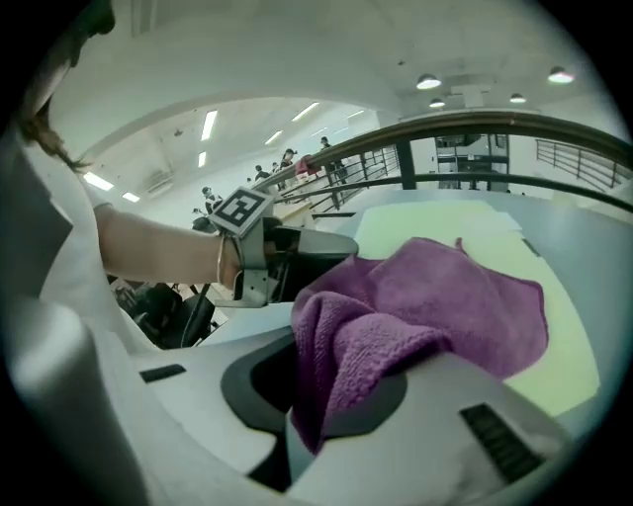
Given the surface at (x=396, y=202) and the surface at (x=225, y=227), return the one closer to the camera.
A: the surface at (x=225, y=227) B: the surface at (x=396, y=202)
A
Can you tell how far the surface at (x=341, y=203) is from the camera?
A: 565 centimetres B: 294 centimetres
B
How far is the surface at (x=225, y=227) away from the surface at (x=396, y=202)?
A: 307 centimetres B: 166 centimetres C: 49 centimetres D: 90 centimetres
C
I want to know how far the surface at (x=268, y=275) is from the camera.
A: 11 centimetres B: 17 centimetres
B
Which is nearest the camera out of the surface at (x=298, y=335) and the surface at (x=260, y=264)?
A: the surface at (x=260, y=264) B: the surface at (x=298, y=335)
B
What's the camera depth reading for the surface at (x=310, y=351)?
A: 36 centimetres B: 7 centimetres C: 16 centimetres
B
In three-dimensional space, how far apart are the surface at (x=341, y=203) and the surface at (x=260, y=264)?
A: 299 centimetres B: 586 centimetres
A
